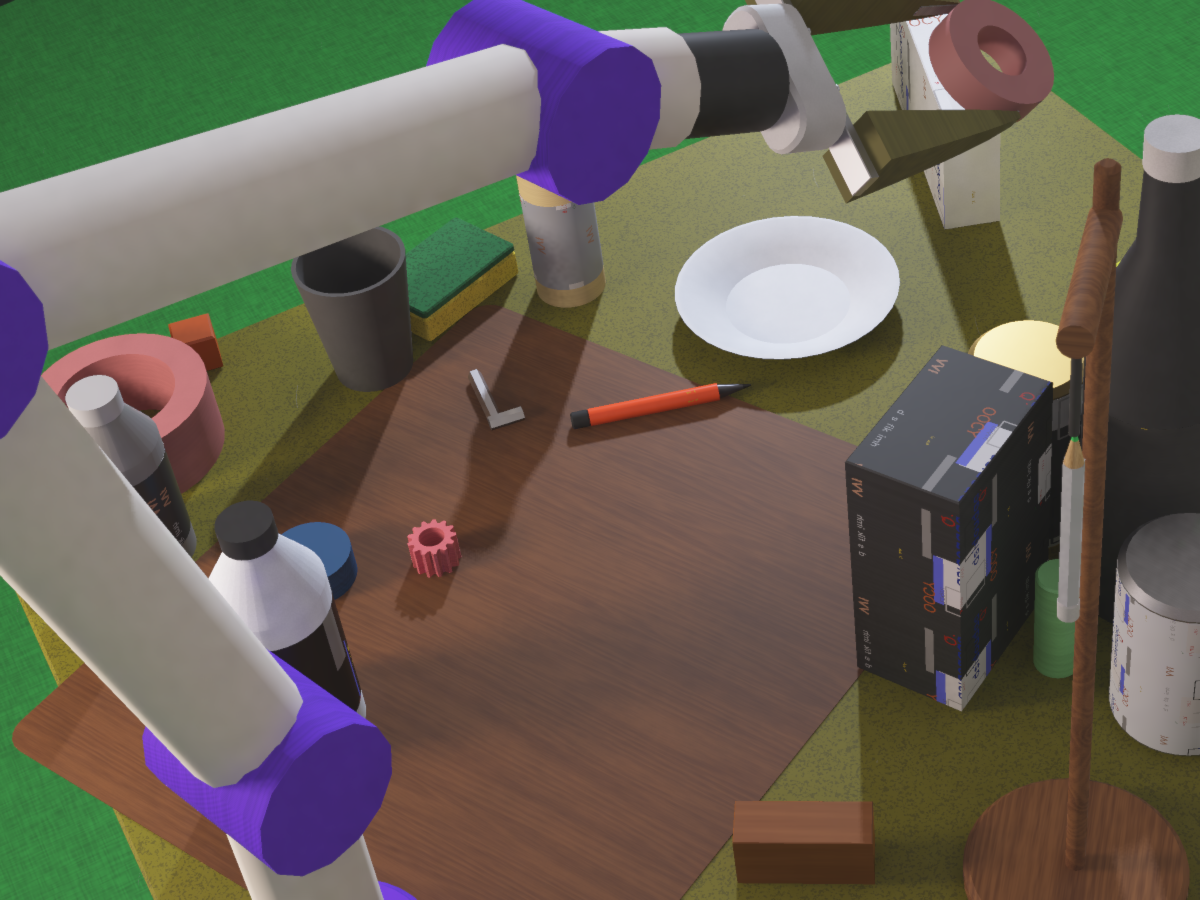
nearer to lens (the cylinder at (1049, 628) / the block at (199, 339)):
The cylinder
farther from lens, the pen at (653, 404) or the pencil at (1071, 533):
The pen
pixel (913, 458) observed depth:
108 cm
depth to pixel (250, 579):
110 cm
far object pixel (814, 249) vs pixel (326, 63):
Pixel (326, 63)
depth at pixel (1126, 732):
113 cm
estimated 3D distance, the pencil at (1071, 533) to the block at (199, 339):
78 cm
